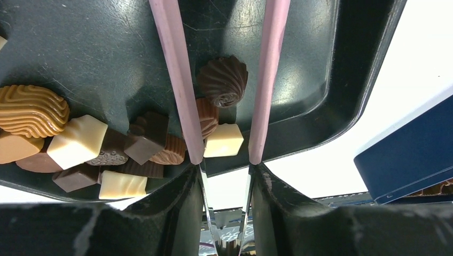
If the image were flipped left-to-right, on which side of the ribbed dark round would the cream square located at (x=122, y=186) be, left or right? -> Right.
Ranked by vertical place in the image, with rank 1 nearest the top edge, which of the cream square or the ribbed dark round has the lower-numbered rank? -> The ribbed dark round.
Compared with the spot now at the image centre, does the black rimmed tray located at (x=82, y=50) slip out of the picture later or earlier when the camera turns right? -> Earlier.
